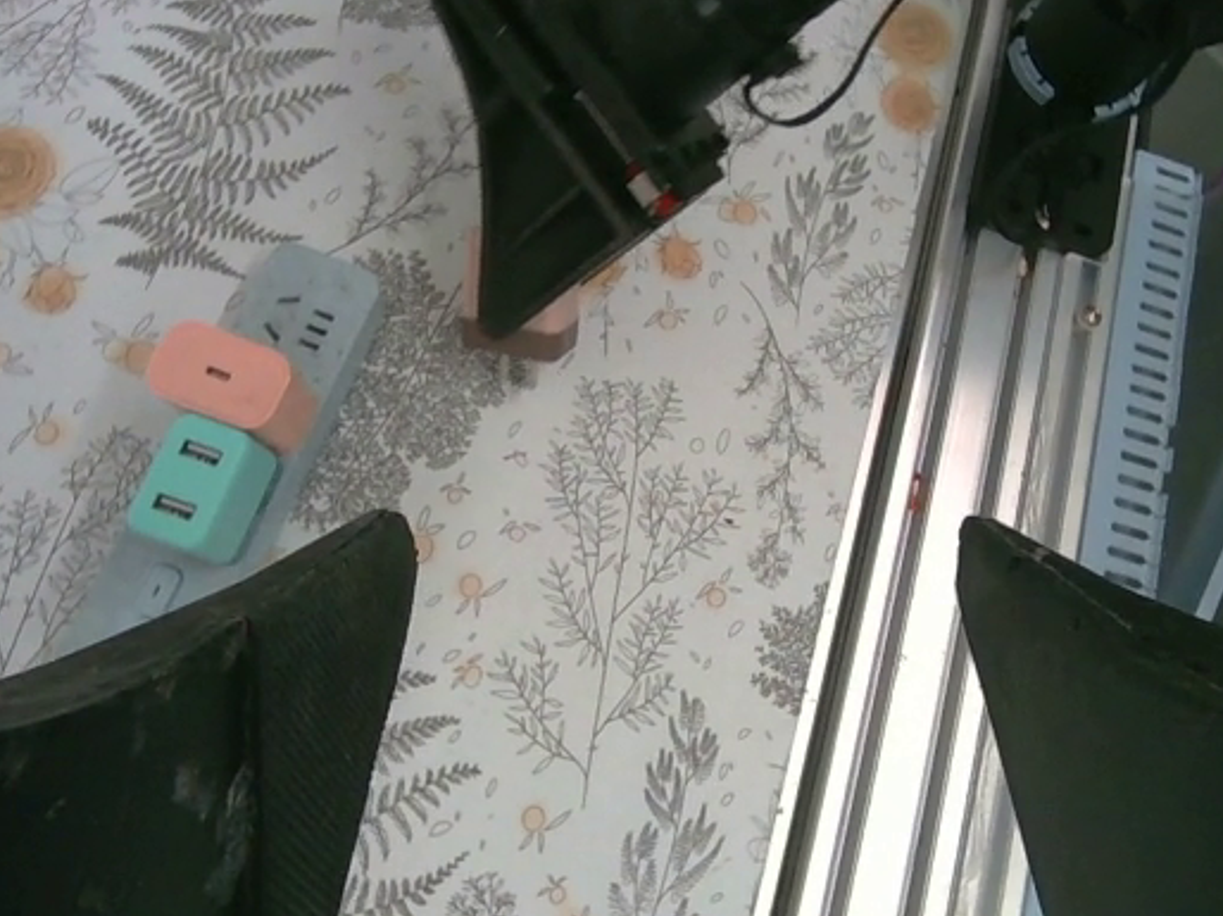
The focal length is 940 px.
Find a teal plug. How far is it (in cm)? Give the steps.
Pixel: (189, 491)
Edges: (178, 549), (235, 429)
Apparent span = √((235 − 178)² + (549 − 429)²) = 133 px
True span ≈ 4.0 cm
Distance from the camera = focal length × true span ÷ apparent span = 940 × 4.0 ÷ 133 = 28.3 cm
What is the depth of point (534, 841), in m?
0.342
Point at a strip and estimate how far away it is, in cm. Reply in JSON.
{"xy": [310, 320], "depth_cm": 35.0}
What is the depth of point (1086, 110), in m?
0.444
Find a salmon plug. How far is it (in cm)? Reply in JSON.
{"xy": [220, 372], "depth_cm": 29.8}
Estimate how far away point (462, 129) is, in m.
0.409
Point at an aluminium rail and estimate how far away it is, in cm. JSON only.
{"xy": [922, 557], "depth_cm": 39.3}
